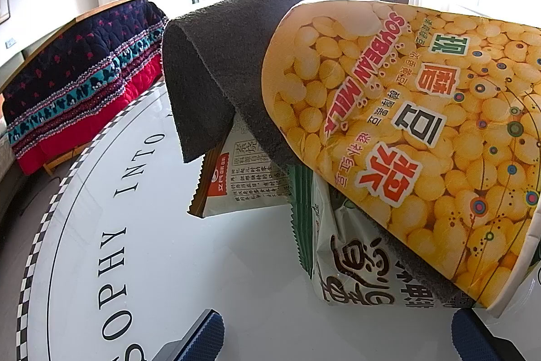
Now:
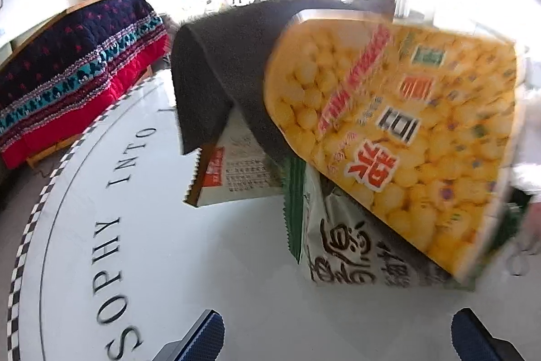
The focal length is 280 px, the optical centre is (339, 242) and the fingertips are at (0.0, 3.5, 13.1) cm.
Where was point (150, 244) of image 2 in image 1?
[155, 257]
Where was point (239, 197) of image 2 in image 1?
[246, 207]
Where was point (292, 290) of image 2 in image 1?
[302, 300]
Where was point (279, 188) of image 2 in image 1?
[287, 197]
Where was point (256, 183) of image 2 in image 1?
[262, 191]
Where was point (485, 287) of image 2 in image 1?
[511, 305]
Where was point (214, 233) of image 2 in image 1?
[221, 245]
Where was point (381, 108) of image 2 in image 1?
[397, 104]
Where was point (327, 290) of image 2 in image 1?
[340, 307]
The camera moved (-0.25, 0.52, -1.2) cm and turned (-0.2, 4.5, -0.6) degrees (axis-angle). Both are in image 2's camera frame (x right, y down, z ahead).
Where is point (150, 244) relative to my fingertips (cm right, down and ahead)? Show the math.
In image 1: (155, 257)
Lens distortion: too large to triangulate
Depth by eye ≈ 13.0 cm
Right of the camera ≈ -10.6 cm
Down from the camera ≈ 0.1 cm
From the fingertips = (right, down, depth) − fingertips = (-10.6, 0.1, 13.0) − (0.0, 3.5, 13.1) = (-10.6, -3.4, -0.1) cm
Between the fingers? no
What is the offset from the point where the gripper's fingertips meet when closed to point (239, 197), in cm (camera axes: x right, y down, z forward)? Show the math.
In image 1: (246, 207)
Lens distortion: too large to triangulate
Depth by eye ≈ 13.1 cm
Right of the camera ≈ -5.0 cm
Down from the camera ≈ -2.2 cm
From the fingertips = (right, down, depth) − fingertips = (-5.0, -2.2, 13.1) − (0.0, 3.5, 13.1) = (-5.0, -5.7, 0.0) cm
Between the fingers? no
